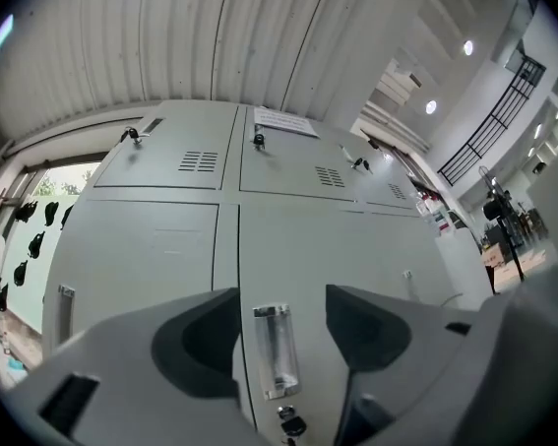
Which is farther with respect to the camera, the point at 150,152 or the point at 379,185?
the point at 379,185

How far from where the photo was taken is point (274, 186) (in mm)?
270

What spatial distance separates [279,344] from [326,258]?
0.135 metres

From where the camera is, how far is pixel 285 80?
1.087 meters

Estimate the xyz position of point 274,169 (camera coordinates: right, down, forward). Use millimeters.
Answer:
(-10, -110, 295)

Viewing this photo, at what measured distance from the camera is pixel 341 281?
20.7 centimetres

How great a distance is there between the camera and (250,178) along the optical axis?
26.5 centimetres

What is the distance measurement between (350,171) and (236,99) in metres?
1.505

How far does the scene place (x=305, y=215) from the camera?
10.02 inches

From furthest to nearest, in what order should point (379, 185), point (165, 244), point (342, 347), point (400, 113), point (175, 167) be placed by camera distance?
point (400, 113) → point (379, 185) → point (175, 167) → point (165, 244) → point (342, 347)

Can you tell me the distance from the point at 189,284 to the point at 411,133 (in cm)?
655.8

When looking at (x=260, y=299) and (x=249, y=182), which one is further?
(x=249, y=182)

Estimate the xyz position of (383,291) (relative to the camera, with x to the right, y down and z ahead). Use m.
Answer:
(0.180, 0.121, 0.214)

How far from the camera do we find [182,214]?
0.640 feet

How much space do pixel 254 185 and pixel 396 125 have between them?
18.849 feet

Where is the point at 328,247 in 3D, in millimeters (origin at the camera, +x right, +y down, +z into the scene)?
(79, 40, 232)

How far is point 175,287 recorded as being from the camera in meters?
0.147

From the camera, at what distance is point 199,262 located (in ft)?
0.557

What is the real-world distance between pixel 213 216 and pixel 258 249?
0.271 feet

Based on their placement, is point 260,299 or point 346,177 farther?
point 346,177

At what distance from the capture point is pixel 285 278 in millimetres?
190

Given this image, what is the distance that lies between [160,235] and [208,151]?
0.199 m

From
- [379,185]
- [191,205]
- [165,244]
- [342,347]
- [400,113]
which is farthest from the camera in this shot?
[400,113]
